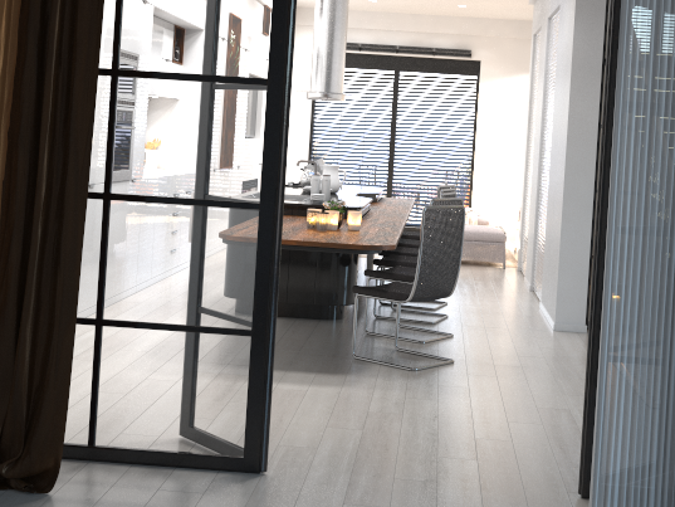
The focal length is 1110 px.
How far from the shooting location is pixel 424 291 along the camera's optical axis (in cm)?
698

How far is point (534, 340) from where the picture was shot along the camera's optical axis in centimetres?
825

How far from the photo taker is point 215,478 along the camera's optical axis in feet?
15.2

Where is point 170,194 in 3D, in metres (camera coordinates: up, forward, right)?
(0.25, 4.65, -0.69)

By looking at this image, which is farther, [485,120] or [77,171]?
[485,120]

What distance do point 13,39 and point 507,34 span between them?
13.1 m

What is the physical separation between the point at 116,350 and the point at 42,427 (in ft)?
1.70

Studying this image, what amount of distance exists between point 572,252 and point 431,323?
1233 millimetres

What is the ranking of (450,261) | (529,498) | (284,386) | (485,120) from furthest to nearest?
(485,120) → (450,261) → (284,386) → (529,498)

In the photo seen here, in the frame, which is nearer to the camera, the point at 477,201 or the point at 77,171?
the point at 77,171

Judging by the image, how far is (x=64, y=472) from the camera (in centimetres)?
462

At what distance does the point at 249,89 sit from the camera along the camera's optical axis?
4.58m

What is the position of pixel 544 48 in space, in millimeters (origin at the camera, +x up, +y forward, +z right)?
(2038, 10901, 2069)

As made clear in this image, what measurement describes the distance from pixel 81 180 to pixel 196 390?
103cm

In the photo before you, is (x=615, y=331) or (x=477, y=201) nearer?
(x=615, y=331)

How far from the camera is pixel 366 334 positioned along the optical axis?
26.6 feet

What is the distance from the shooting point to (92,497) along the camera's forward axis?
4341 millimetres

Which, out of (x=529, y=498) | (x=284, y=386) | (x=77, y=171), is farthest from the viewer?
(x=284, y=386)

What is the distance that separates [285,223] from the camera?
7649mm

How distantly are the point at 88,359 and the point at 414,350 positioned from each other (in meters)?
3.25

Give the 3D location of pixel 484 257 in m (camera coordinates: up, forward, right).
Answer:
(-0.04, 12.88, 1.70)

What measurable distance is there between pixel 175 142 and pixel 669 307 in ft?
6.85

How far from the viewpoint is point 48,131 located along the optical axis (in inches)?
169
